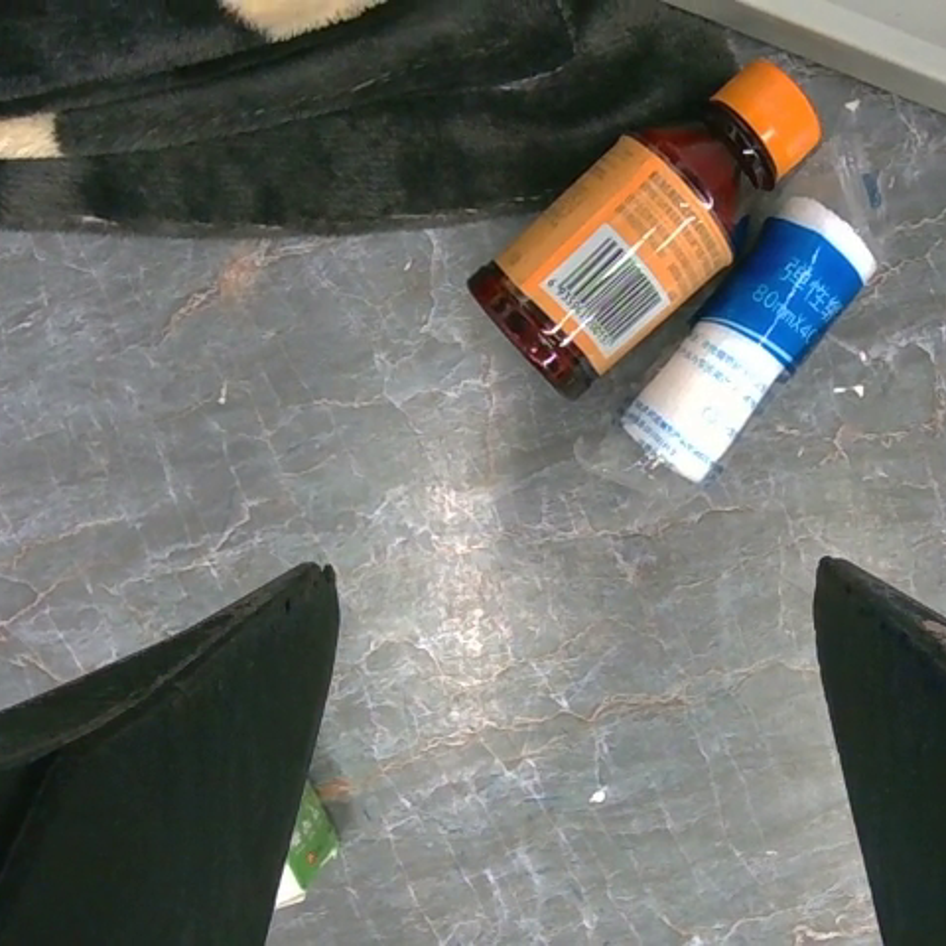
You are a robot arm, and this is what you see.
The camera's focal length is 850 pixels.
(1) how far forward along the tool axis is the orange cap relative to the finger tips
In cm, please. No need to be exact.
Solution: 13 cm more.
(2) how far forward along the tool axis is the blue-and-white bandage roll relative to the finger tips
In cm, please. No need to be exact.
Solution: 10 cm more.
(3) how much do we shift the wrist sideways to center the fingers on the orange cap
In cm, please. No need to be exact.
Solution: 5 cm right to line up with the orange cap.
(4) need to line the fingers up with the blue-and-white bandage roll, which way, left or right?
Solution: That's right.
